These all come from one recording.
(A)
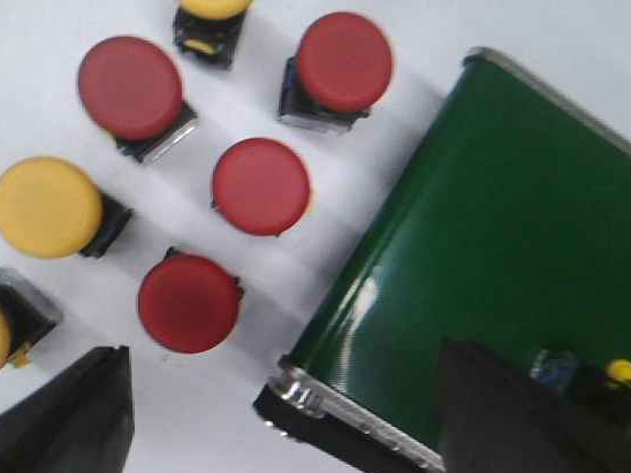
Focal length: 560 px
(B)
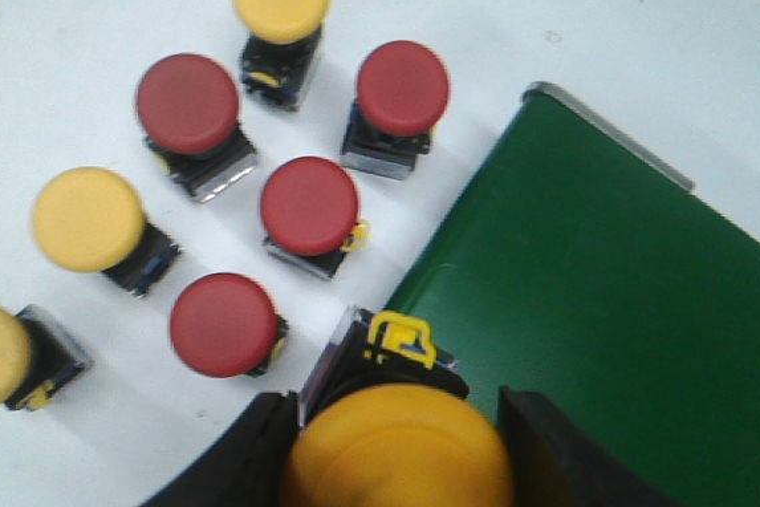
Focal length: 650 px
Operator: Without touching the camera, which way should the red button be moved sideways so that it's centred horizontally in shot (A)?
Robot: right
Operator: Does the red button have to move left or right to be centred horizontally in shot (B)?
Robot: right
